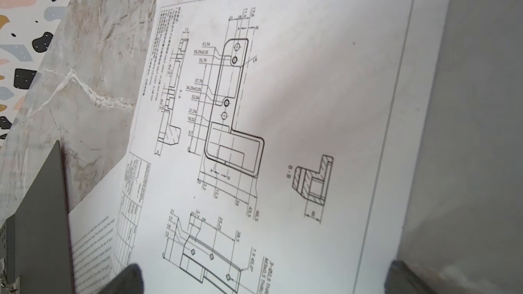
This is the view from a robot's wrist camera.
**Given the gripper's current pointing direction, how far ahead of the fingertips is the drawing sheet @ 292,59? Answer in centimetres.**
To be level with the drawing sheet @ 292,59, the gripper must still advance 7.1 cm.

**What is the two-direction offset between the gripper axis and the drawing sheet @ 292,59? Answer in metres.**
The alignment correction needed for the drawing sheet @ 292,59 in gripper coordinates is 0.015 m right and 0.058 m up.

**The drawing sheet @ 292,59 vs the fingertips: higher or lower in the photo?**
The drawing sheet @ 292,59 is higher in the photo.

